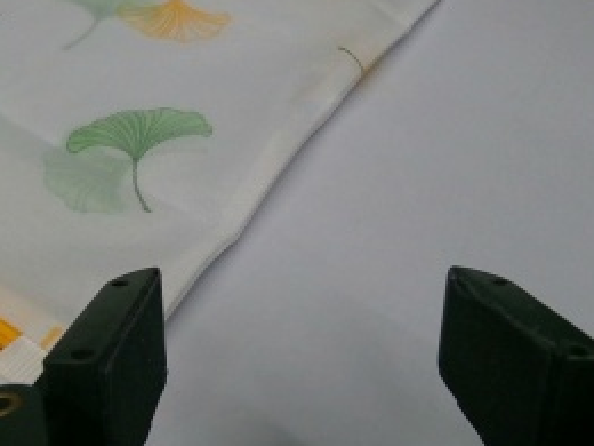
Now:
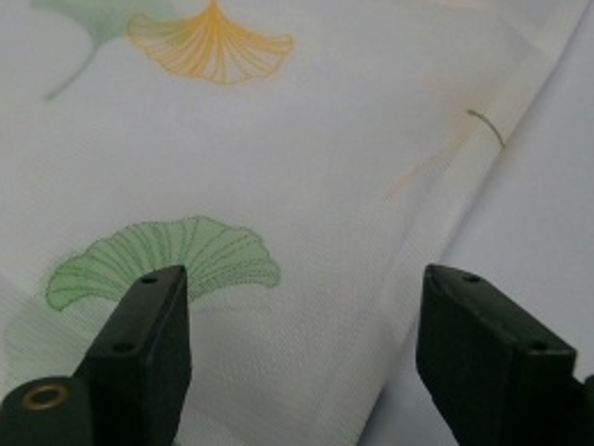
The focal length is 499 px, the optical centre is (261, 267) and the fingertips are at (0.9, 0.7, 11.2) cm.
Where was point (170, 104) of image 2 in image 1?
[149, 51]
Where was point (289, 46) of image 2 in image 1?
[226, 20]
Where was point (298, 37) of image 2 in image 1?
[233, 14]
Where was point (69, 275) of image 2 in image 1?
[81, 135]
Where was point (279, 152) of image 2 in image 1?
[223, 76]
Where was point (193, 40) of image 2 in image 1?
[162, 16]
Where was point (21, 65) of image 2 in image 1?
[47, 29]
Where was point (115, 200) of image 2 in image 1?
[113, 101]
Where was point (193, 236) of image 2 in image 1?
[164, 119]
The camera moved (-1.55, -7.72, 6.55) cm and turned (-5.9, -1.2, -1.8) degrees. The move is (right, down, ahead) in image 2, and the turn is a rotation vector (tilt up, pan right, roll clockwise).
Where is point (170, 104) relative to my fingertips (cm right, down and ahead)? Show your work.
Same point in image 1: (149, 51)
Lens distortion: small
Corrected for the turn = (149, 51) rotated by (5.9, 1.2, 1.8) degrees = (162, -15)
Disparity in y = -15 - 104 = -119 px
Pixels from centre = -15 - 267 = -282 px
Depth = (focal length * move down - pixels from centre * move ahead) / disparity = (499 * (-7.72) - (-282) * 6.55) / (-119) = (-3852.28 - (-1847.1)) / (-119) = -2005.18 / (-119) = 16.9 cm
Right of the camera = (x - centre x) * depth / focal length = (170 - 261) * 16.9 / 499 = -3.1 cm
Down from the camera = (y - centre y) * depth / focal length = (104 - 267) * 16.9 / 499 = -5.5 cm
From the fingertips = (right, down, depth) - fingertips = (-3.1, -5.5, 16.9) - (0.9, 0.7, 11.2) = (-4.0, -6.2, 5.7) cm
Between the fingers? no
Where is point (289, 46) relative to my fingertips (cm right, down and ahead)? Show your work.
Same point in image 1: (226, 20)
Lens distortion: small
Corrected for the turn = (226, 20) rotated by (5.9, 1.2, 1.8) degrees = (244, -48)
Disparity in y = -48 - 46 = -94 px
Pixels from centre = -48 - 267 = -315 px
Depth = (focal length * move down - pixels from centre * move ahead) / disparity = (499 * (-7.72) - (-315) * 6.55) / (-94) = (-3852.28 - (-2063.25)) / (-94) = -1789.03 / (-94) = 19.0 cm
Right of the camera = (x - centre x) * depth / focal length = (289 - 261) * 19.0 / 499 = 1.1 cm
Down from the camera = (y - centre y) * depth / focal length = (46 - 267) * 19.0 / 499 = -8.4 cm
From the fingertips = (right, down, depth) - fingertips = (1.1, -8.4, 19.0) - (0.9, 0.7, 11.2) = (0.2, -9.1, 7.8) cm
Between the fingers? no
